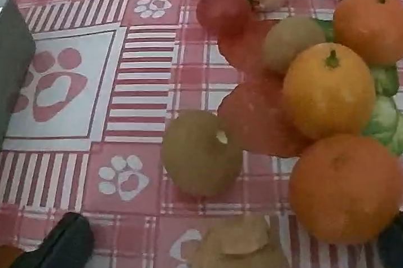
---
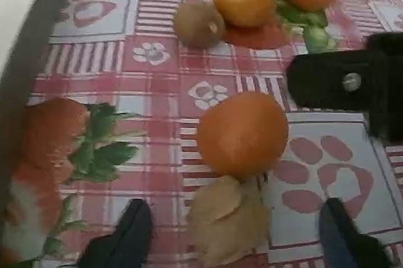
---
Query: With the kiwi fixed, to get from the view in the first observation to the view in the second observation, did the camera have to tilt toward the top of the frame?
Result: No
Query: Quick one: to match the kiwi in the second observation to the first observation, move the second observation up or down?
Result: Down
